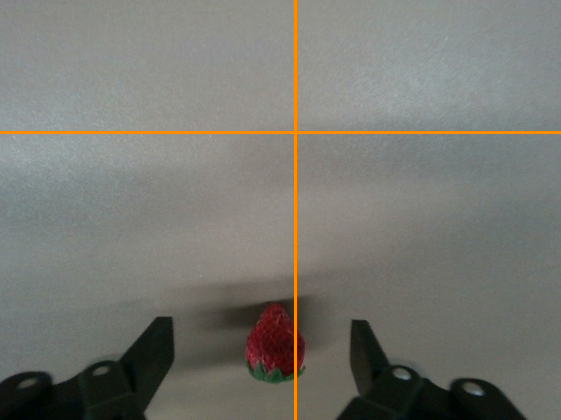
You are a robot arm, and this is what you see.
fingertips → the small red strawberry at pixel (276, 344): 0.008 meters
